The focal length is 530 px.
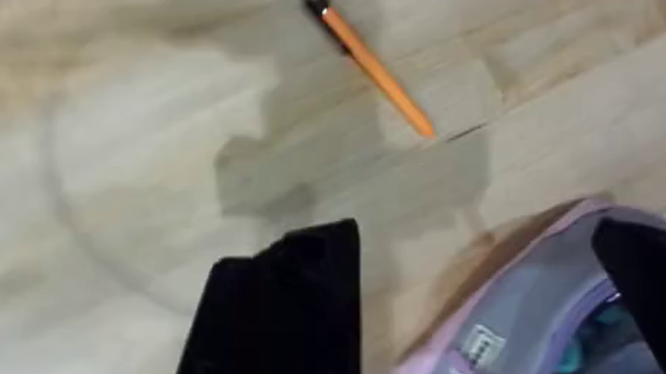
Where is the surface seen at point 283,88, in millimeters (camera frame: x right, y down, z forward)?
(-33, -66, 359)

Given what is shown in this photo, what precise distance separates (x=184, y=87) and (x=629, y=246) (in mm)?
275

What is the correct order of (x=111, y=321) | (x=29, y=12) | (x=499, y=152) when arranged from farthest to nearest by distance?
(x=499, y=152), (x=111, y=321), (x=29, y=12)

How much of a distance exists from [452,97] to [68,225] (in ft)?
0.900

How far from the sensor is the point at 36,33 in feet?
1.086

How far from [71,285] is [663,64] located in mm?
462

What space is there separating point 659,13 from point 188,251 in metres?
0.393

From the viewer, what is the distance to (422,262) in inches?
15.44

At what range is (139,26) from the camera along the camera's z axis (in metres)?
0.340

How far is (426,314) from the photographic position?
399 millimetres

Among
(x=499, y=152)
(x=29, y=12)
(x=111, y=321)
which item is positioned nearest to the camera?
(x=29, y=12)

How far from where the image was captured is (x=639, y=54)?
0.397 metres

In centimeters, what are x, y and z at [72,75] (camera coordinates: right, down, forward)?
(-16.1, -6.9, 33.7)

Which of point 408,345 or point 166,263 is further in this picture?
point 408,345

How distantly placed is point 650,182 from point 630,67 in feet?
0.312

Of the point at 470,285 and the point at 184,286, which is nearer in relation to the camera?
the point at 184,286

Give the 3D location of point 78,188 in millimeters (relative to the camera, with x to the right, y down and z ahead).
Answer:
(-163, 1, 346)

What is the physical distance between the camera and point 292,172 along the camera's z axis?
367 mm

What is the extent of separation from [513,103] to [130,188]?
0.276m

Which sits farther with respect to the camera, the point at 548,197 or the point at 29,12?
the point at 548,197

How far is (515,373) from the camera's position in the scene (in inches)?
13.59

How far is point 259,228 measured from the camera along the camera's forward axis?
1.209 ft

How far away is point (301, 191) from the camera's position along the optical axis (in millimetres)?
370
